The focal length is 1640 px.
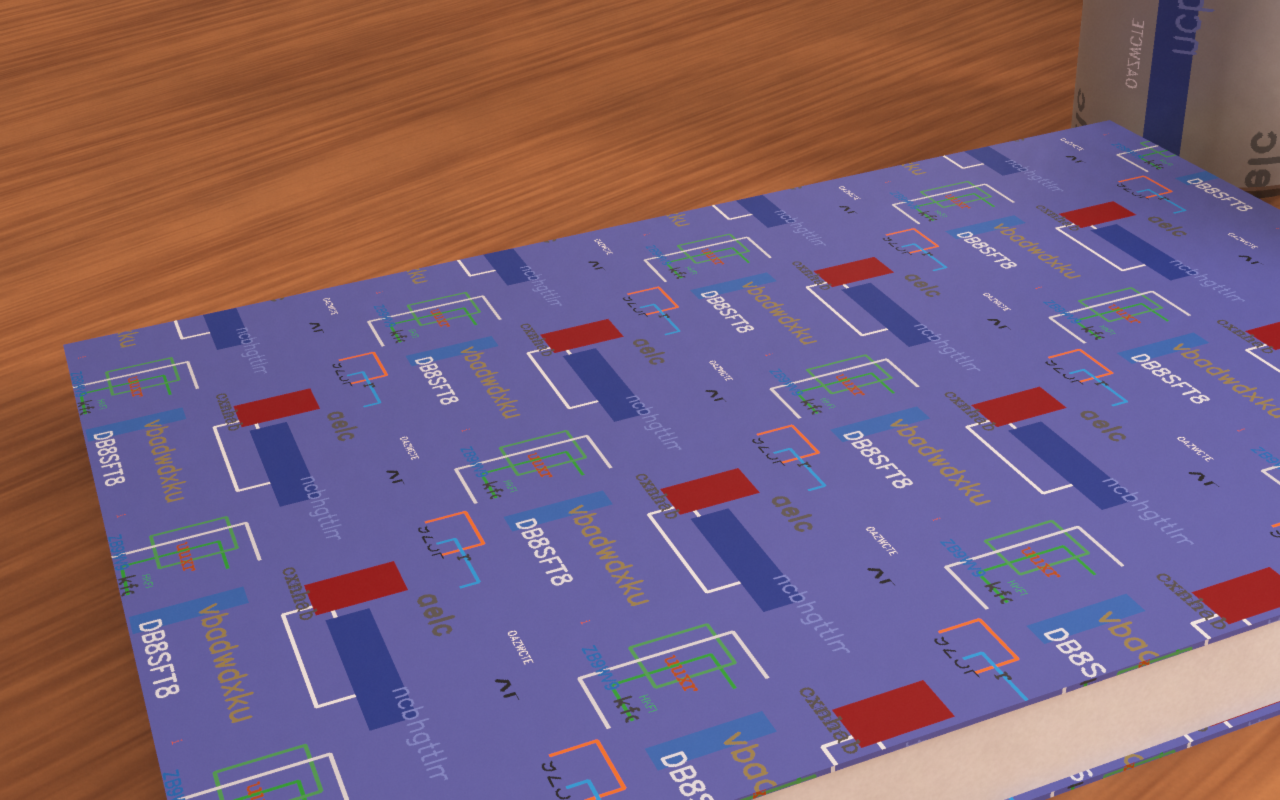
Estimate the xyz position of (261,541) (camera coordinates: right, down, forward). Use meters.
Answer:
(-0.058, 0.022, 0.252)

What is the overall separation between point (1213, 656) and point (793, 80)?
0.278 metres

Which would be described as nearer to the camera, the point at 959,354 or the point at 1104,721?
the point at 1104,721

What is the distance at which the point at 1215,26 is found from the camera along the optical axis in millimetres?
365

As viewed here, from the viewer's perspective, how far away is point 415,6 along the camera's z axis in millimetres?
548

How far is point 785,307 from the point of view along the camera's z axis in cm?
31.0

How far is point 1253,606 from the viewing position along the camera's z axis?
228 millimetres

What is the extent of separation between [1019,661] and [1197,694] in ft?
0.097

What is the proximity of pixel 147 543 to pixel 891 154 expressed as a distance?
0.236 metres

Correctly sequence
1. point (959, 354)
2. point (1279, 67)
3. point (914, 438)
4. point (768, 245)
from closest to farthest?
point (914, 438) < point (959, 354) < point (768, 245) < point (1279, 67)

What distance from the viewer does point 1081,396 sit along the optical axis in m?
0.277

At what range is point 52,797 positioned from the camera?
234 mm

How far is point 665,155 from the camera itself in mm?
427

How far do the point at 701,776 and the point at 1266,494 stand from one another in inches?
4.13

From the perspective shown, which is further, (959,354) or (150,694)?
(959,354)

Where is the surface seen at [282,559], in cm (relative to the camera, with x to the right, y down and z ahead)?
(-5.4, 2.4, 24.7)

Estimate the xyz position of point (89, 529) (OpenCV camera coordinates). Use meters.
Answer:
(-0.098, 0.023, 0.291)

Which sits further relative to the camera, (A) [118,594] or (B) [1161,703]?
(A) [118,594]

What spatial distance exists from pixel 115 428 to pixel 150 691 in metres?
0.073

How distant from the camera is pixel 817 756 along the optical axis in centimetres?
20.6

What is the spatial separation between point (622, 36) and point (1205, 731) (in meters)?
0.333

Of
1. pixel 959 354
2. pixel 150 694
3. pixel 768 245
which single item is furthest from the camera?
pixel 768 245

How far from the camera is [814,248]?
0.331 meters
